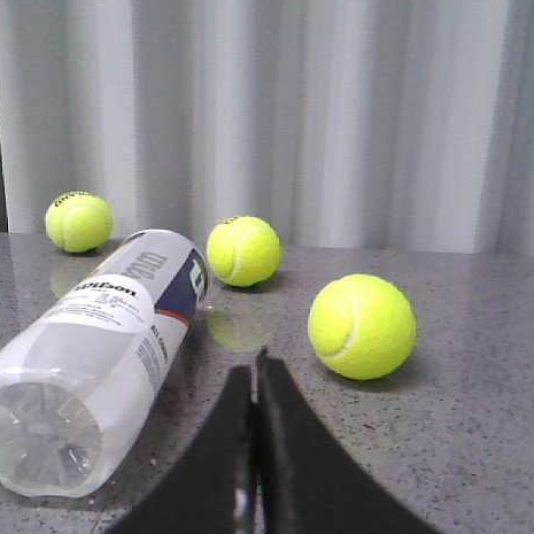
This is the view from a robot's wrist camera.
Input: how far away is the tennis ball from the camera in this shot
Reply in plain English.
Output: The scene depth at the tennis ball is 49.0 cm.
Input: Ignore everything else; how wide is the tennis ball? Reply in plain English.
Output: Edge to edge, the tennis ball spans 6.8 cm.
